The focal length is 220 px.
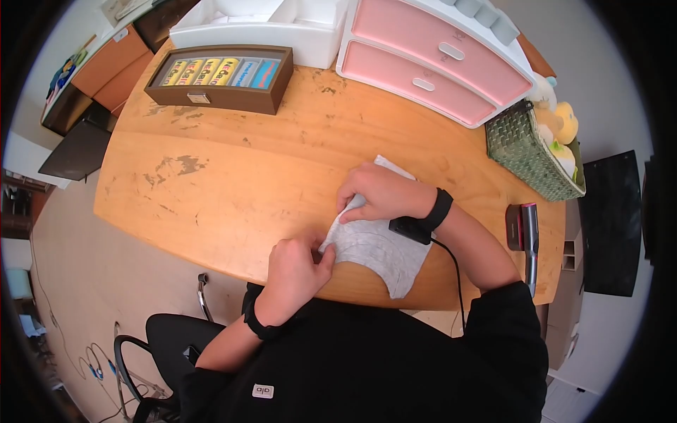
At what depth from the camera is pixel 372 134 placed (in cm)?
39.1

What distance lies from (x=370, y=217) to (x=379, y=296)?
0.529 feet

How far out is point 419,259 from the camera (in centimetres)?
36.6

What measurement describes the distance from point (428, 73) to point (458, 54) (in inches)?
3.39

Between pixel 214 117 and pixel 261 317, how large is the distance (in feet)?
1.208

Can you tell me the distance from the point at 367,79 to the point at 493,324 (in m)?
0.885

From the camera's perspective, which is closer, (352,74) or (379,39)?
(379,39)

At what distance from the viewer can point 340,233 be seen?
0.352m

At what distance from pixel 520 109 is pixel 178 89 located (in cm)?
70.5

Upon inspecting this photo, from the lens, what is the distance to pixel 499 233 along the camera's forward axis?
40.9 cm

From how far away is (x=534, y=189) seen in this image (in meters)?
0.421

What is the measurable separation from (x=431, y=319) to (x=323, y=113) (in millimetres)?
1283

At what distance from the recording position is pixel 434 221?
0.274 meters

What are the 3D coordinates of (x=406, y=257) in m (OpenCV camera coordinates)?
(0.135, 0.086, 0.364)

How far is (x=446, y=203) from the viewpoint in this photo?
26.6 cm

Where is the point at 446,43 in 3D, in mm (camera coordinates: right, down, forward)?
(182, -261, 227)

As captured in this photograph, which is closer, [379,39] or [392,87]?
[379,39]

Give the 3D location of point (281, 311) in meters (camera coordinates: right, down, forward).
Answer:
(-0.064, 0.134, 0.256)

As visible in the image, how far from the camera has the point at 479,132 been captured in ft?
1.391

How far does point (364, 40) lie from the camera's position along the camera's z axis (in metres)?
0.278
